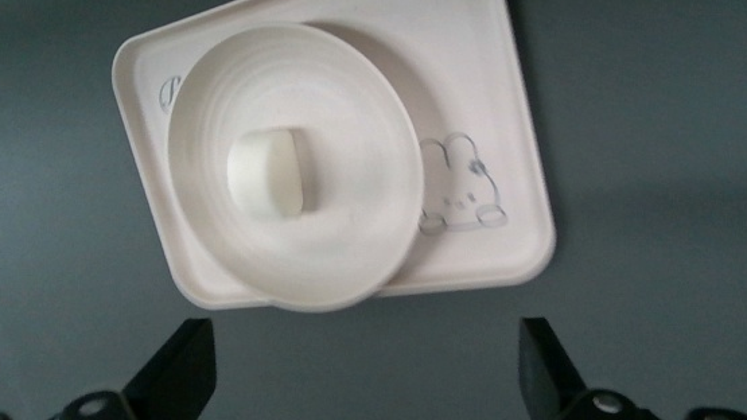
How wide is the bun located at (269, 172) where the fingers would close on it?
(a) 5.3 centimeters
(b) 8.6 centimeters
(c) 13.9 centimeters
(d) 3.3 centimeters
a
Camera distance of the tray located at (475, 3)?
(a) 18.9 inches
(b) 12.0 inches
b
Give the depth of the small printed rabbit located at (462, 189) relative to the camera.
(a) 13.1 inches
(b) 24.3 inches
a
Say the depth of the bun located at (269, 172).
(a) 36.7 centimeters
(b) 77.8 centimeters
a
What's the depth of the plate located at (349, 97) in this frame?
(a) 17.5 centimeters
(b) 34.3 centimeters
b
